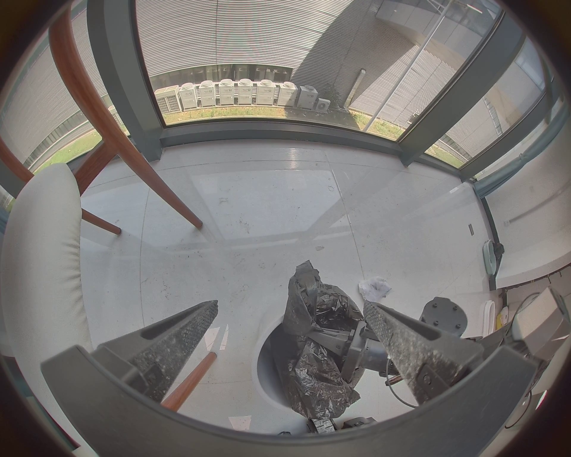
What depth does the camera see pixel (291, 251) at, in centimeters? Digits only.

51.6

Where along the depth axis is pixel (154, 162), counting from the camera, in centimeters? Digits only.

50.4

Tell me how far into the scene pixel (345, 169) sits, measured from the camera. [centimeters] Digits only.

69.0

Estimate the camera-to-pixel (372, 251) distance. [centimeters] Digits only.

58.8

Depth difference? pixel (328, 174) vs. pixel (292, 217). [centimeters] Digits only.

10.0

